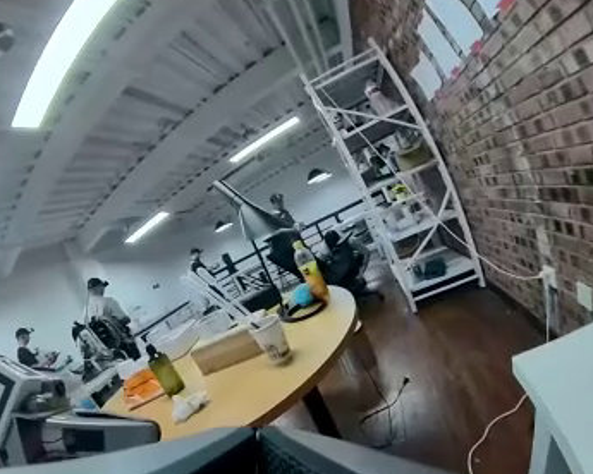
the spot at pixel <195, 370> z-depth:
0.7 m
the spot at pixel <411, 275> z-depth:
2.1 m
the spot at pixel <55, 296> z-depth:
3.3 m
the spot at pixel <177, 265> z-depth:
4.4 m
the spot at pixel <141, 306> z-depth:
4.1 m
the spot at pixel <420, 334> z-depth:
1.6 m
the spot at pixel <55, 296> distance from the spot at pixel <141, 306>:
1.6 m
